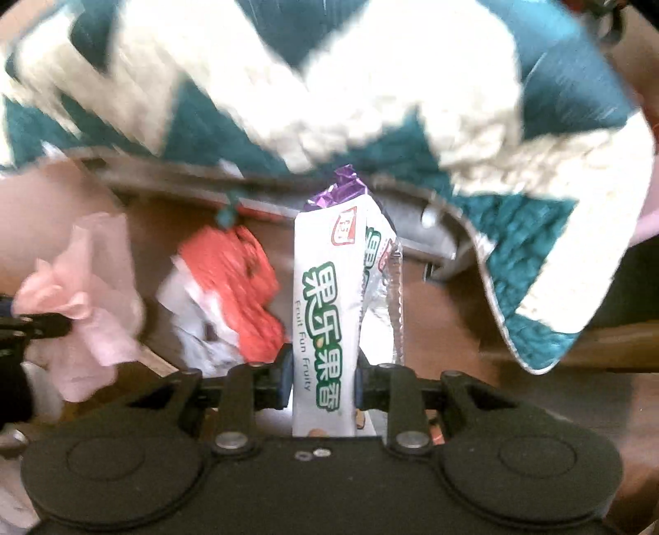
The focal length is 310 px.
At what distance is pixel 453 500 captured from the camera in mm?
39

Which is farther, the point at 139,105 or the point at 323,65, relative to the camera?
the point at 139,105

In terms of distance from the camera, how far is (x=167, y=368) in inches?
15.53

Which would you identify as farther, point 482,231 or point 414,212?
point 414,212

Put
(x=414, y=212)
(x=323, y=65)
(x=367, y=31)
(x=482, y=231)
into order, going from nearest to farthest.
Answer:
1. (x=367, y=31)
2. (x=323, y=65)
3. (x=482, y=231)
4. (x=414, y=212)

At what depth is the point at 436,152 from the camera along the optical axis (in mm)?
196

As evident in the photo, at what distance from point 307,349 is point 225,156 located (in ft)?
0.669

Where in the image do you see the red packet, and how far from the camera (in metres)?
[233, 283], 0.366 metres

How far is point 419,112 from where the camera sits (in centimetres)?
15.9

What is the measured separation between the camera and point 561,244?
0.194 m

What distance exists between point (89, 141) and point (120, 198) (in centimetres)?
22.2

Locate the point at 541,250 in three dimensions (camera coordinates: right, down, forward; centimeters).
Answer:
(18.7, -2.6, 21.5)

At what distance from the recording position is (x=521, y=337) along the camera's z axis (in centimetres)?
26.1

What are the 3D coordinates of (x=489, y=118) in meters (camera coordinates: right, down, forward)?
(0.099, -0.097, 0.146)

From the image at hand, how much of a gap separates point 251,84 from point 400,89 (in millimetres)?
90

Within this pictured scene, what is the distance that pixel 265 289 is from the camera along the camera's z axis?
15.72 inches

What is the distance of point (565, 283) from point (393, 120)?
0.196 metres

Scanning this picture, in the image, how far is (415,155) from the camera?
207 mm

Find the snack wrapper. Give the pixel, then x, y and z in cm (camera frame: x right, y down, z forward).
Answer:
[326,312], at (0.1, 1.2, 11.7)
